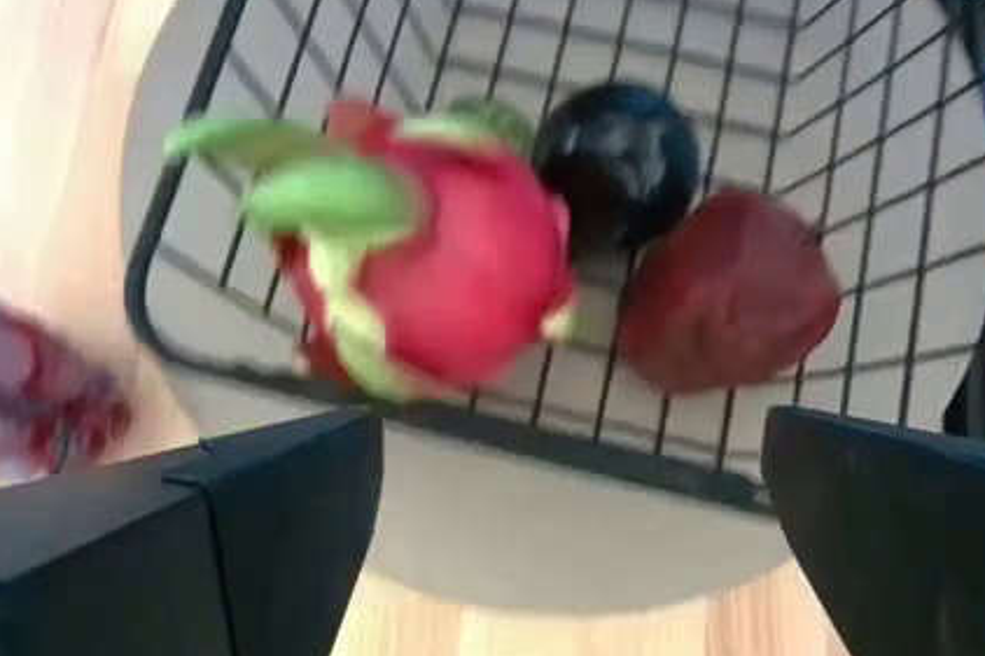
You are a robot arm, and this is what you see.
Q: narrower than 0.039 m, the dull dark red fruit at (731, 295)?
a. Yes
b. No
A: b
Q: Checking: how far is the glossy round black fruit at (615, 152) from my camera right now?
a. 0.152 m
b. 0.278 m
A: b
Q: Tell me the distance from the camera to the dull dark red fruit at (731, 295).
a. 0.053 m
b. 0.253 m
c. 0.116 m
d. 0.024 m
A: b
